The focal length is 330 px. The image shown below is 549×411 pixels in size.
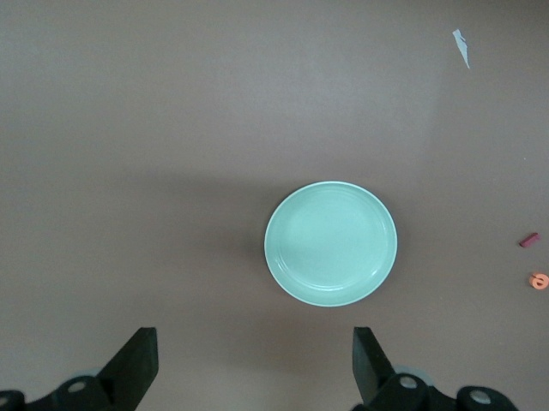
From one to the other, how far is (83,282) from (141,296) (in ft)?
0.327

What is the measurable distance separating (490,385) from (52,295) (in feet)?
2.500

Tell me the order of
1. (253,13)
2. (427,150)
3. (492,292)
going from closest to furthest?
(253,13)
(427,150)
(492,292)

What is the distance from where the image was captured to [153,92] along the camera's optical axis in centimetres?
47.8

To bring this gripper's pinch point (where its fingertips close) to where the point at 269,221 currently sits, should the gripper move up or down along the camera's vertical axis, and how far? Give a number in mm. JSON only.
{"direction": "up", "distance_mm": 45}

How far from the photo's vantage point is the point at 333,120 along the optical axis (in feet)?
1.574

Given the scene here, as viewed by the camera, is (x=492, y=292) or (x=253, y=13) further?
(x=492, y=292)

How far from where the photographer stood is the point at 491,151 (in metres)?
0.482

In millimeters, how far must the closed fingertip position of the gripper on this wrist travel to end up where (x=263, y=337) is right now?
426

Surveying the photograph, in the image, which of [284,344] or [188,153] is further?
[284,344]

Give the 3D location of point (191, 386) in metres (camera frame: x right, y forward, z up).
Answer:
(-0.152, 0.586, -0.316)

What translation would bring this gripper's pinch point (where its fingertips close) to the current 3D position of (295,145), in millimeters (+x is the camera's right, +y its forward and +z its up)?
(37, 325, 157)

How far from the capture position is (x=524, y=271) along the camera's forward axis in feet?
1.708

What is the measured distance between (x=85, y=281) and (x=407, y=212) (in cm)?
53.2

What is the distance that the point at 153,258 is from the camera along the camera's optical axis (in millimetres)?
534

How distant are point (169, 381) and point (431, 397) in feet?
1.953

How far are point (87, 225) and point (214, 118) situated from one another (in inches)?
10.51

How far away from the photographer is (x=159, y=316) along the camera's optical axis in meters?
0.557

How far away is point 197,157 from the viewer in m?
0.497

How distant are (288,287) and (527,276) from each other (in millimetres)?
379

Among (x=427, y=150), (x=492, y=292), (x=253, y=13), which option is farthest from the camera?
(x=492, y=292)

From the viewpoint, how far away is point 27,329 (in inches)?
22.45

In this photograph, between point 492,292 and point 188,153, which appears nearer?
point 188,153

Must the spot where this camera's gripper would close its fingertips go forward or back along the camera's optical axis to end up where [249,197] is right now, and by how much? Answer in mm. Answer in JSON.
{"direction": "forward", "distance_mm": 344}

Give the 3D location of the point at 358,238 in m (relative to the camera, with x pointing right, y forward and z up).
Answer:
(0.125, 0.513, -0.045)

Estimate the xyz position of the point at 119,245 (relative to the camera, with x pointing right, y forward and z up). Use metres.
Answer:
(-0.253, 0.531, -0.058)

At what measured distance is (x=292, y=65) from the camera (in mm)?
465
